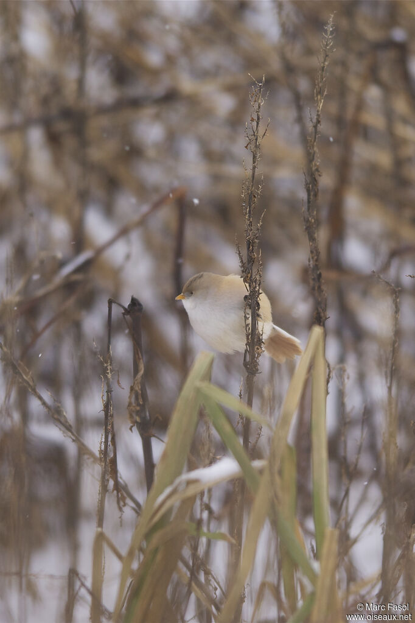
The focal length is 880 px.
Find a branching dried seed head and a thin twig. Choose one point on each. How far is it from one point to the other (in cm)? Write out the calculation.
Branching dried seed head: at (251, 236), depth ≈ 58.3 cm
Thin twig: at (313, 183), depth ≈ 59.3 cm
Gap across the image ≈ 5.6 cm
Depth gap = 59.3 − 58.3 = 1.0 cm
Total distance = √(gap across the image² + depth gap²) = √(5.6² + 1.0²) = 5.7 cm
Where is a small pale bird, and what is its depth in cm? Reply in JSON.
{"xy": [228, 317], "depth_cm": 68.6}
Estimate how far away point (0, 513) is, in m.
0.859
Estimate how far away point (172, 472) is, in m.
0.573
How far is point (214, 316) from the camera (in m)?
0.686
